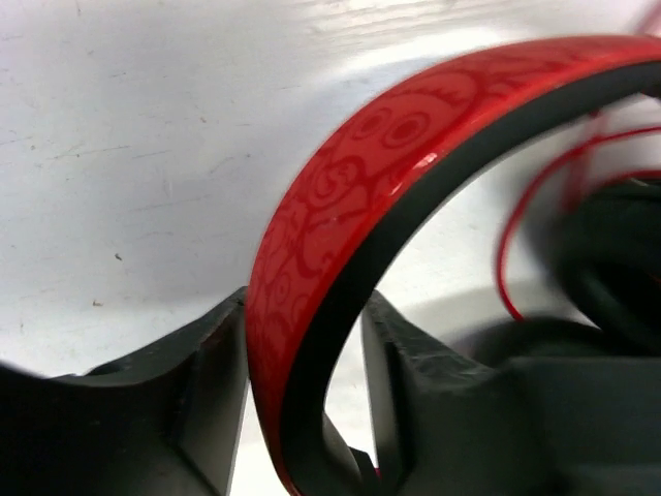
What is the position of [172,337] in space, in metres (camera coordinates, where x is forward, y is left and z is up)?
(0.096, 0.036, -0.020)

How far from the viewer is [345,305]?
0.090 metres

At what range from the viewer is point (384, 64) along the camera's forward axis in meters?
0.132

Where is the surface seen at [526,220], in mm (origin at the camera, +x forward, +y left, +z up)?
(168, -85, 13)

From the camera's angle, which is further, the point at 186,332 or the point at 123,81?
the point at 123,81

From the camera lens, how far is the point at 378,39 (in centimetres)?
12.8

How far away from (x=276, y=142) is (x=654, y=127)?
0.476ft

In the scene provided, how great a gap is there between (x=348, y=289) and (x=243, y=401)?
0.213ft

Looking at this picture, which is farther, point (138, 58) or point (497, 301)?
point (497, 301)

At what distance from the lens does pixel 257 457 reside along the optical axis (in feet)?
0.715

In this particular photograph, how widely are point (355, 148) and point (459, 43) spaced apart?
0.069 m

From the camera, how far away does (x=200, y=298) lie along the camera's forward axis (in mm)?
165

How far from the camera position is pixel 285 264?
0.319 ft

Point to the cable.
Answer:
(503, 258)

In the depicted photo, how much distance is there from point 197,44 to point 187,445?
0.111 m

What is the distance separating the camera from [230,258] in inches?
6.24

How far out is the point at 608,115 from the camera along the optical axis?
0.492ft

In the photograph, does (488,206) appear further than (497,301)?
No
